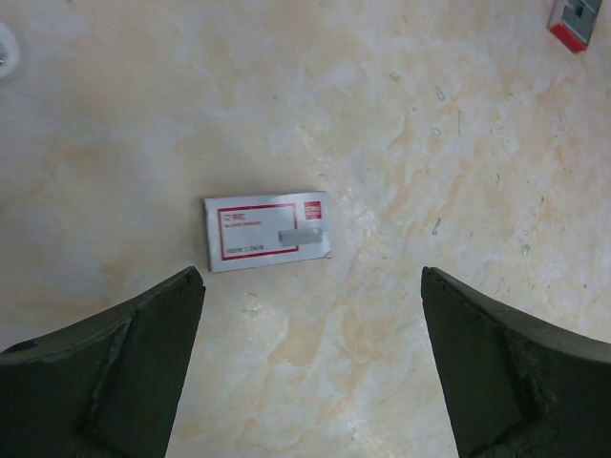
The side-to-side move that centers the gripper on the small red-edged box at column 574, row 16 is 20 centimetres right.
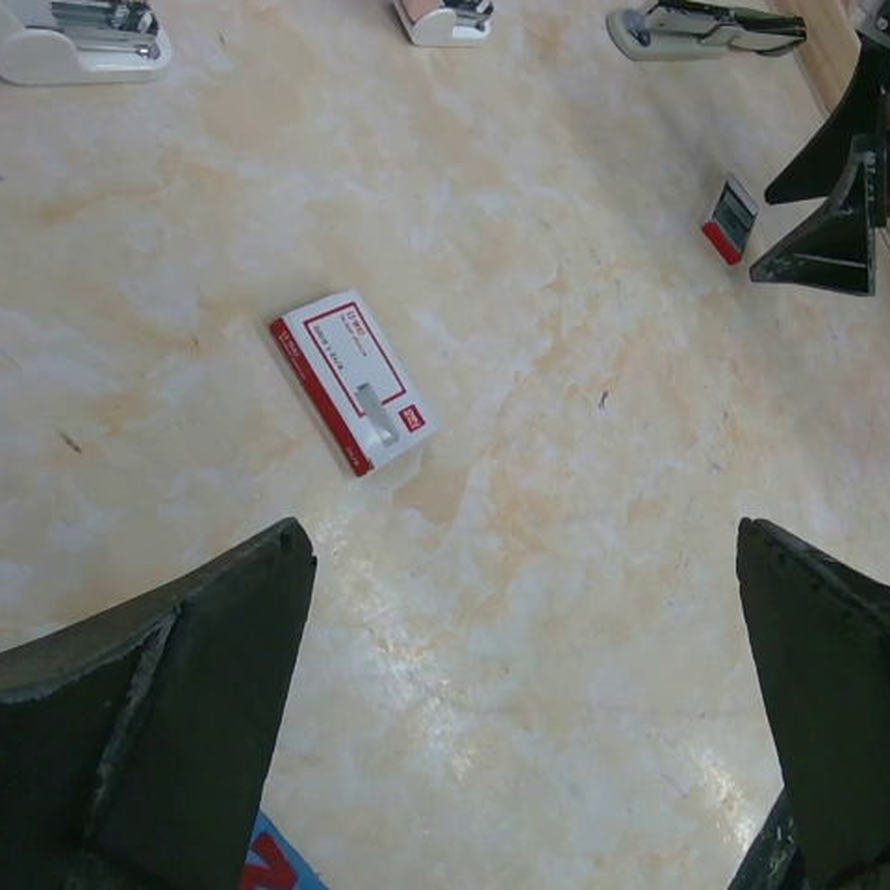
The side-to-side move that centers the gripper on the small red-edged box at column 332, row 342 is 8 centimetres left.
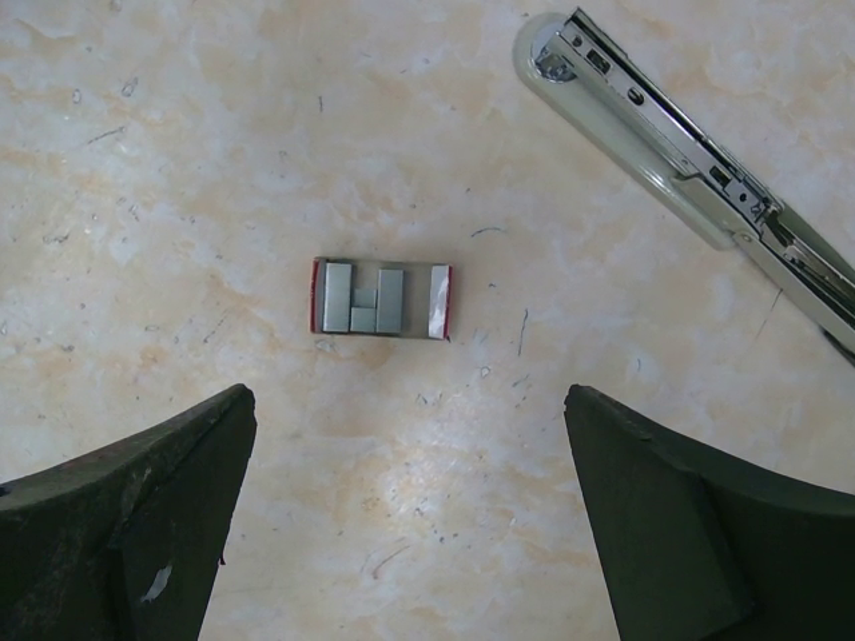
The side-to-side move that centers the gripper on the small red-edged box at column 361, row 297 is 3 centimetres left.
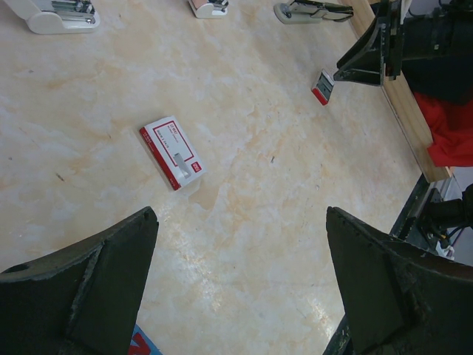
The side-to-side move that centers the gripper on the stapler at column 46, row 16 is 16 centimetres left.
